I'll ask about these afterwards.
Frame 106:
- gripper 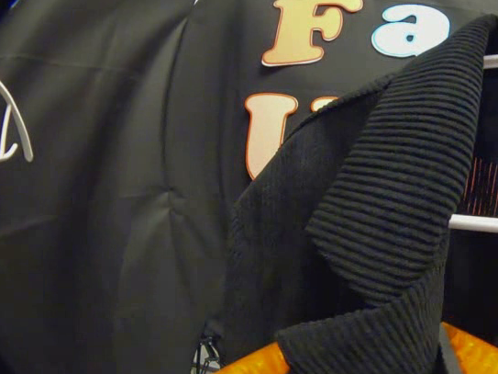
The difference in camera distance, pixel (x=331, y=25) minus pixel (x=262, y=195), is 57.0 cm.
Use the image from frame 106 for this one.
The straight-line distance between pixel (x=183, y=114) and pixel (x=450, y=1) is 93.3 cm.
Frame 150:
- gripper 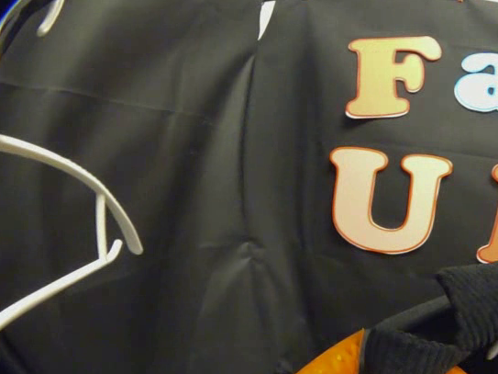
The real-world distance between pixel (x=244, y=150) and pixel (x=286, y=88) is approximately 26.5 cm.
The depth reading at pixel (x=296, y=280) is 92.0 cm.
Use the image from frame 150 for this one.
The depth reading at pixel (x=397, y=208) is 72.1 cm.
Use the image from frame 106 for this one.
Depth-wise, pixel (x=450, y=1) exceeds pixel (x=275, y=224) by 41.2 cm.
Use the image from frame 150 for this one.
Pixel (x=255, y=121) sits 93.2 cm from the camera.
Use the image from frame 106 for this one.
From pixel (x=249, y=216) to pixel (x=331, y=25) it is 82.6 cm.
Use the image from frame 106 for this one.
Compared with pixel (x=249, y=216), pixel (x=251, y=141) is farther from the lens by 68.9 cm.
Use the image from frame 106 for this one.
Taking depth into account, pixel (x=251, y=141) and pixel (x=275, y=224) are 72.4 cm apart.
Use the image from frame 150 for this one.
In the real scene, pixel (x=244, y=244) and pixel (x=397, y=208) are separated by 47.7 cm, point to point.
